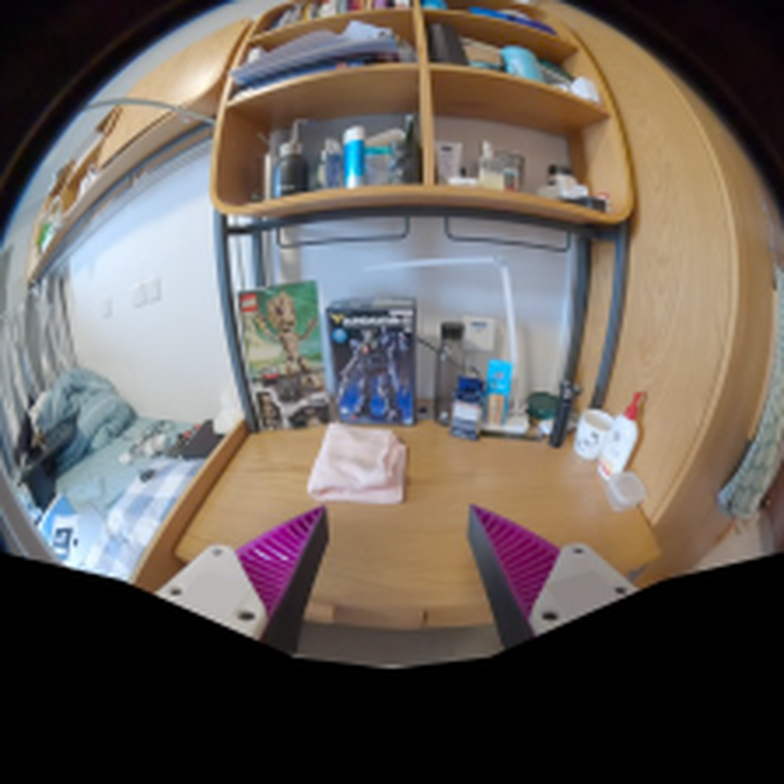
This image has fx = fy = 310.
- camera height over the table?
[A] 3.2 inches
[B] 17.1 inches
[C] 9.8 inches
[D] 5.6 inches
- B
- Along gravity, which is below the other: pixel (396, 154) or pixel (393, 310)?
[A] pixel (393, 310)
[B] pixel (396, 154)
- A
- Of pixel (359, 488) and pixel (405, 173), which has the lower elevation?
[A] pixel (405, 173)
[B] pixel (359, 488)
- B
